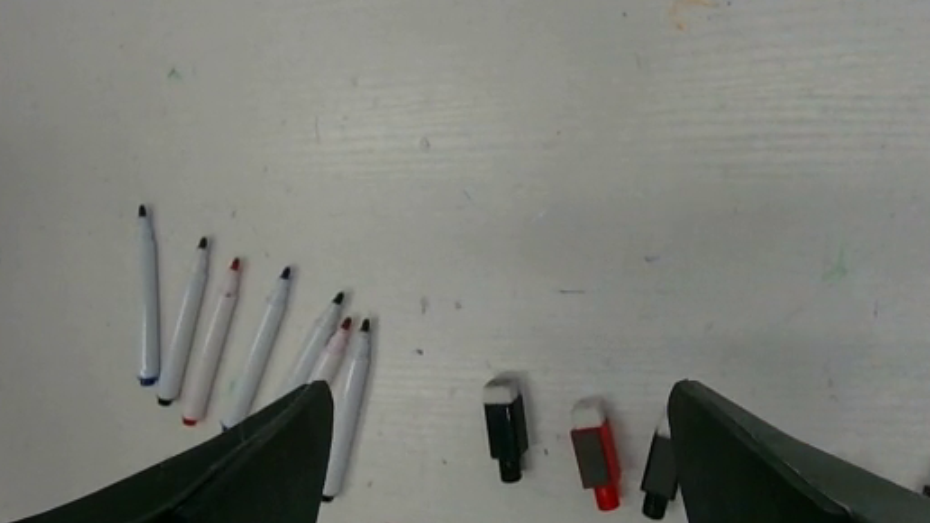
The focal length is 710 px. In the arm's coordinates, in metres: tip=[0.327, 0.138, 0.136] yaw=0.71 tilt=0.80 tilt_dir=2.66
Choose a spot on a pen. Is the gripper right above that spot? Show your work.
Pen: pixel (170, 386)
Where the gripper would land: (621, 283)
Error right in the picture ≈ -0.217 m
Error up in the picture ≈ -0.062 m
Picture right, in the arm's axes = (cos(yaw), sin(yaw)) = (cos(0.71), sin(0.71)) = (0.758, 0.652)
Picture up, in the arm's axes = (-sin(yaw), cos(yaw)) = (-0.652, 0.758)
Move = error right · picture right + error up · picture up = -0.217 · (0.758, 0.652) + (-0.062) · (-0.652, 0.758) = (-0.124, -0.188) m
Goal = tip + move = (0.327, 0.138) + (-0.124, -0.188) = (0.203, -0.050) m
Distance to move = √((-0.124)² + (-0.188)²) = 0.225 m
Lined up (within 0.02 m)? 0.225 ≥ 0.02, so no
